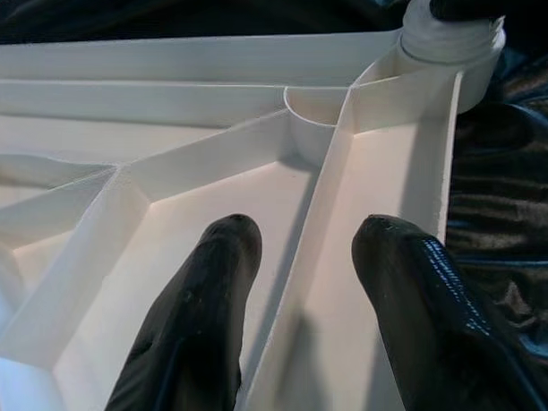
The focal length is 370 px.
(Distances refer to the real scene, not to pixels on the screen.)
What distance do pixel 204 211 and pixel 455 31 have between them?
0.514 feet

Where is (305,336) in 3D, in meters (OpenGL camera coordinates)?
(0.012, -0.049, -0.136)

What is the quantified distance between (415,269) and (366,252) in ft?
0.087

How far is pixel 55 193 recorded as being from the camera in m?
0.202

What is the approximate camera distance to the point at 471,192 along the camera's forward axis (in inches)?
6.54

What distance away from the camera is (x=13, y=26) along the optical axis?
36.4 cm

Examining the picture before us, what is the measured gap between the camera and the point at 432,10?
17.7 cm

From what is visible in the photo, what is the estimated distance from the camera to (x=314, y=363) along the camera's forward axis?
0.130 meters

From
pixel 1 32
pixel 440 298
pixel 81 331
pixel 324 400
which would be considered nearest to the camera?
pixel 440 298

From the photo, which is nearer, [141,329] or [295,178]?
[141,329]

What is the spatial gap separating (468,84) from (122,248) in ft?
0.664

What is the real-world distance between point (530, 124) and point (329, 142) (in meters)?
0.098

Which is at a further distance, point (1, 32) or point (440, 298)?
point (1, 32)

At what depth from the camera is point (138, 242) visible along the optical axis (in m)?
0.203

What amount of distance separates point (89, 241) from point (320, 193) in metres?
0.118

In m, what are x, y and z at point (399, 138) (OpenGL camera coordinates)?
(0.066, 0.035, -0.191)

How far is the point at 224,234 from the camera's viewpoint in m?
0.084

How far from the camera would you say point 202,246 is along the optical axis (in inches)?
3.12

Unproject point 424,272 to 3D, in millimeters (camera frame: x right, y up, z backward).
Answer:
(28, -12, -66)

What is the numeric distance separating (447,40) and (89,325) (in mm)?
222

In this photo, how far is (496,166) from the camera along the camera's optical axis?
170 mm

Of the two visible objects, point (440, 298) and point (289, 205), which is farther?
point (289, 205)

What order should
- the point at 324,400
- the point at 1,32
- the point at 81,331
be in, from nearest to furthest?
the point at 324,400 < the point at 81,331 < the point at 1,32
